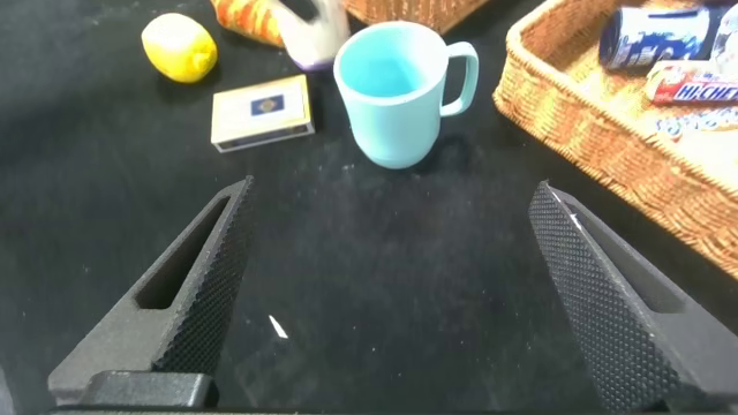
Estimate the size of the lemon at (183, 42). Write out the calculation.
Real span ≈ 6.5 cm
Opposite edges: (157, 69), (201, 25)
Apparent span = √((201 − 157)² + (69 − 25)²) = 62 px
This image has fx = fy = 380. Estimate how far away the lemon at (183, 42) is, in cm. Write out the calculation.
Depth = focal length × real span / apparent span = 380 × 6.5 / 62 = 39.8 cm
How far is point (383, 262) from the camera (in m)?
0.298
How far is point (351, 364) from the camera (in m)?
0.267
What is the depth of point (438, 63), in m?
0.267
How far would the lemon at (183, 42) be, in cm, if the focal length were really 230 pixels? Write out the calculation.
Depth = focal length × real span / apparent span = 230 × 6.5 / 62 = 24.1 cm
